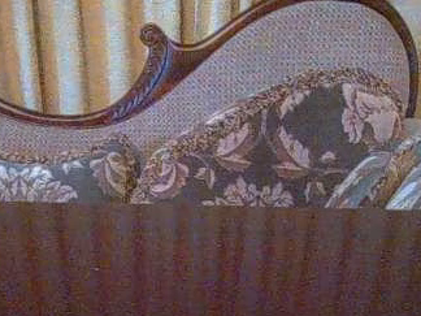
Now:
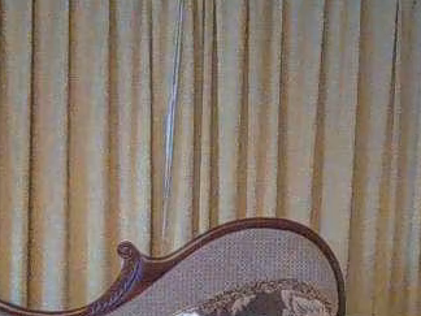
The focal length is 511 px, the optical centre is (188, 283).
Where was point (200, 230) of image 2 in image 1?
[242, 6]
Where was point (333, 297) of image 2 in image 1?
[404, 92]
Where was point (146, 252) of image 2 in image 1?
[175, 38]
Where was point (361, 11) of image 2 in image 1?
out of view
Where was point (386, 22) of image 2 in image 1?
out of view
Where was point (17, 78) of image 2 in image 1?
out of view
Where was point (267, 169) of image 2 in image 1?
out of view
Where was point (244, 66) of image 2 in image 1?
out of view
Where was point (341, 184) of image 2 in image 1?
out of view
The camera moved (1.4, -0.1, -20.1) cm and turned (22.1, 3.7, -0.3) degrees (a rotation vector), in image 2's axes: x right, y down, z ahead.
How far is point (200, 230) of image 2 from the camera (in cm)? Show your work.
In image 1: (242, 6)
Lens distortion: small
Without the rotation = (242, 6) rotated by (-22.1, -3.7, 0.3) degrees = (205, 227)
Disparity in x = 205 - 200 = 5 px, too small to triangulate
Estimated depth ≈ 237.4 cm
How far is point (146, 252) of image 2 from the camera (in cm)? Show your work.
In image 1: (175, 38)
Lens distortion: small
Without the rotation = (175, 38) rotated by (-22.1, -3.7, 0.3) degrees = (145, 251)
Disparity in x = 145 - 146 = -1 px, too small to triangulate
Estimated depth ≈ 232.0 cm
